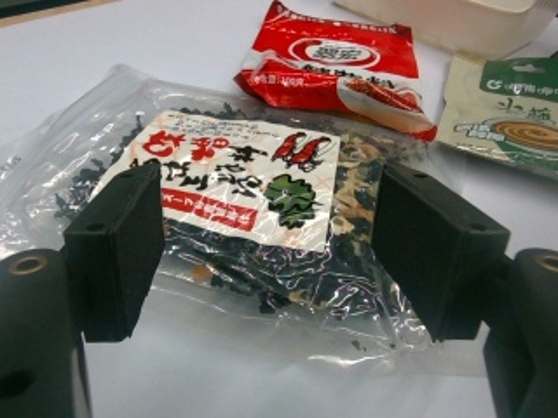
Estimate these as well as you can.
distance camera the red packet at pixel column 339, row 61
No need to be exact. -> roughly 36 cm
The red packet at pixel column 339, row 61 and the surface at column 128, row 79: distance? No need to be exact. -> roughly 19 cm
Need depth of the surface at column 281, row 269 from the camera. No need to be exact. -> roughly 17 cm
Find the distance between the surface at column 232, row 108 and the camera. No need to be exact. -> roughly 27 cm
Need depth of the surface at column 384, row 192 from the camera. No need to be exact. -> roughly 11 cm
How far is the surface at column 251, row 46 from where the picture was taken? No need to be exact. -> roughly 36 cm
Is the gap between the camera and the surface at column 405, row 33 smaller than 70 cm? -> yes
